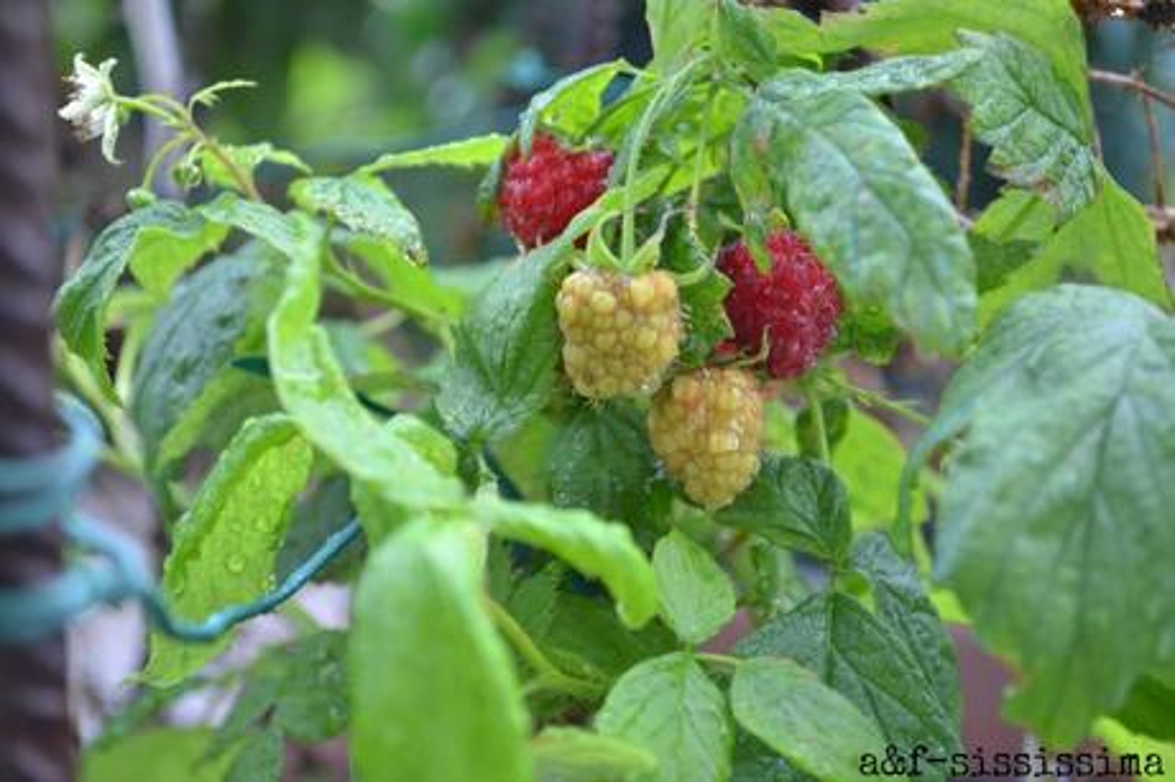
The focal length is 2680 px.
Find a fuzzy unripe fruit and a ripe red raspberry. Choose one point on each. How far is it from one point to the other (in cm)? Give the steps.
Fuzzy unripe fruit: pixel (708, 433), depth ≈ 36.9 cm
Ripe red raspberry: pixel (782, 302), depth ≈ 37.5 cm
Gap in the image plane ≈ 2.1 cm
Depth gap = 37.5 − 36.9 = 0.6 cm
Total distance = √(gap in the image plane² + depth gap²) = √(2.1² + 0.6²) = 2.2 cm
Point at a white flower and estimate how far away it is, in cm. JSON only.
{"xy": [93, 103], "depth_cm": 39.3}
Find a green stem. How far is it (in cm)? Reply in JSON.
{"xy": [540, 658], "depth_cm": 35.6}
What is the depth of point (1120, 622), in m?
0.309
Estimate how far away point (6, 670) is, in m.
0.272
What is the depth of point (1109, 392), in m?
0.321
